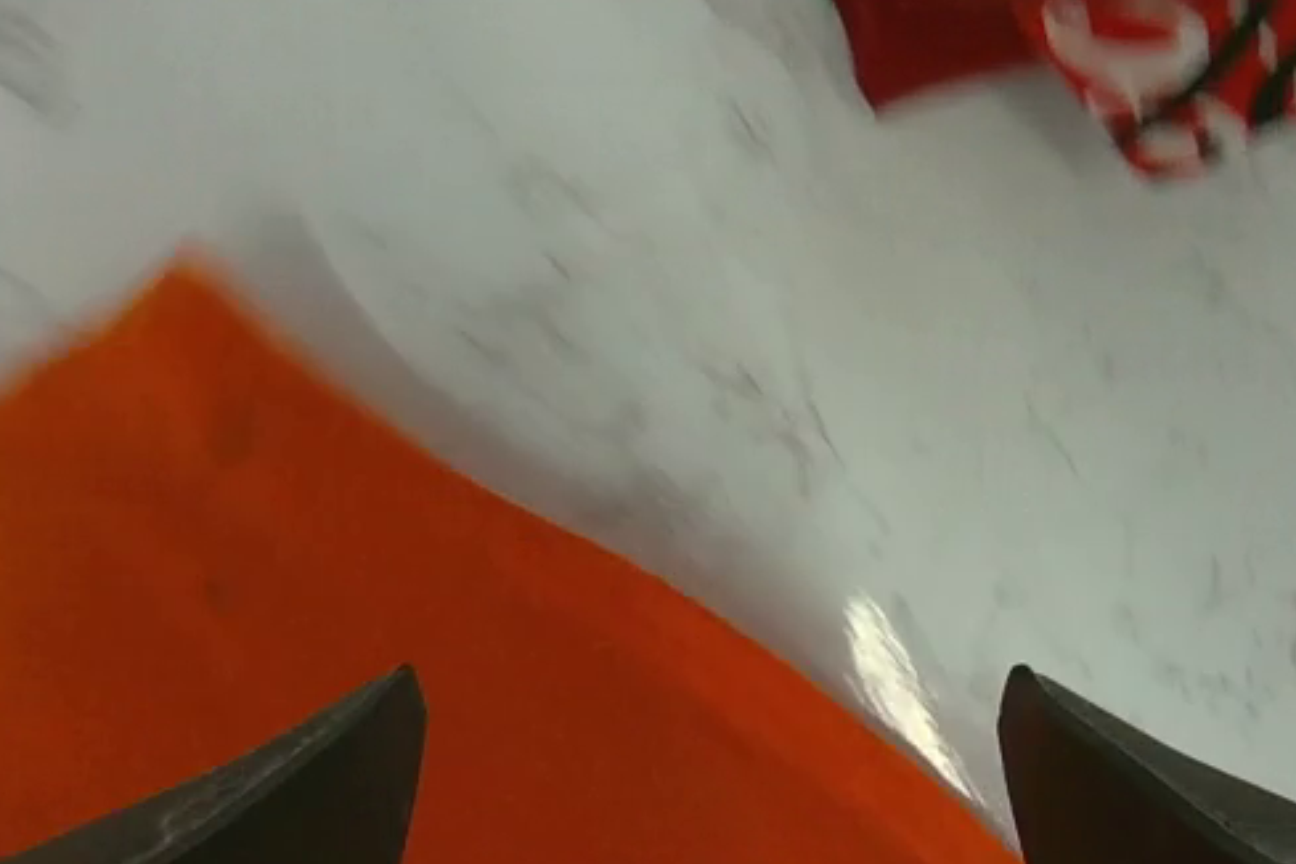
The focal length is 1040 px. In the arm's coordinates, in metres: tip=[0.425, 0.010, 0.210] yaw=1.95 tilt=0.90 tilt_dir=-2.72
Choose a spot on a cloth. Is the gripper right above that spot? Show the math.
Cloth: pixel (1199, 30)
Spot straight below the gripper: (743, 640)
Offset right in the picture ≈ 0.117 m
Offset up in the picture ≈ 0.156 m
Picture right, in the arm's axes = (cos(yaw), sin(yaw)) = (cos(1.95), sin(1.95)) = (-0.370, 0.929)
Picture up, in the arm's axes = (-sin(yaw), cos(yaw)) = (-0.929, -0.370)
Move = offset right × picture right + offset up × picture up = 0.117 × (-0.370, 0.929) + 0.156 × (-0.929, -0.370) = (-0.188, 0.051) m
Target = tip + move = (0.425, 0.010) + (-0.188, 0.051) = (0.237, 0.061) m
Length of the move = √((-0.188)² + 0.051²) = 0.195 m
Lined up (within 0.02 m)? 0.195 ≥ 0.02, so no
